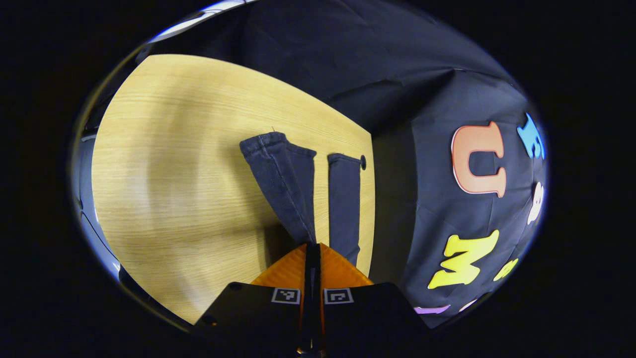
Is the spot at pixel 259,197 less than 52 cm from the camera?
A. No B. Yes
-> B.
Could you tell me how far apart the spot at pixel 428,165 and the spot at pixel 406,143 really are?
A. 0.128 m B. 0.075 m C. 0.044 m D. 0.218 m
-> A.
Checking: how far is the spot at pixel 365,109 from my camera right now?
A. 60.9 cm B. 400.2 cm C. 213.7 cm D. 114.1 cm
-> A.
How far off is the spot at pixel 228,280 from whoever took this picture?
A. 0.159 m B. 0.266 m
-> A.
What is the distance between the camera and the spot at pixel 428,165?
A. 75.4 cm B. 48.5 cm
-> B.
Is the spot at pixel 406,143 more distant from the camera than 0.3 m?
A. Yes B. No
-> A.
